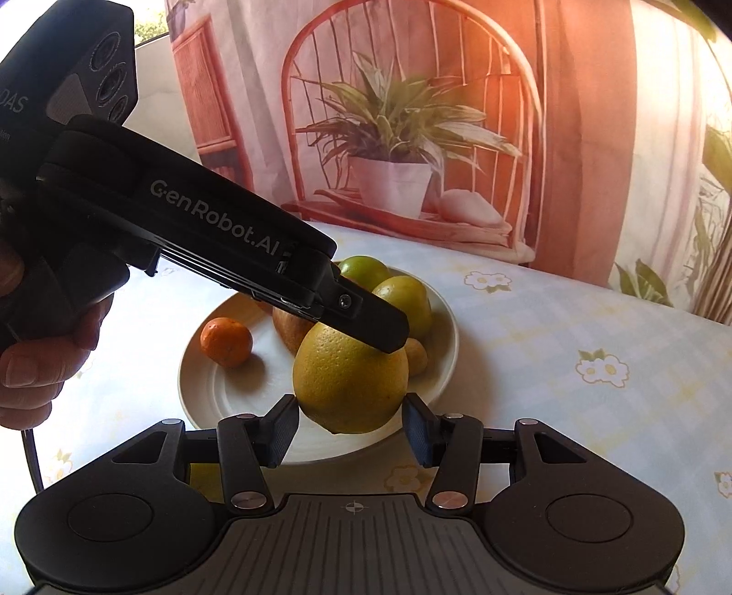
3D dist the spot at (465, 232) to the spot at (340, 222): 23 cm.
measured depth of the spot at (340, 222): 59 cm.
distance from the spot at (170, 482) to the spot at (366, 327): 7 cm.
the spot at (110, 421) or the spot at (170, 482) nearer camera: The spot at (170, 482).
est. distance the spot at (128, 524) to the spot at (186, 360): 21 cm.
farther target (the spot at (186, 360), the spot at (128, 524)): The spot at (186, 360).
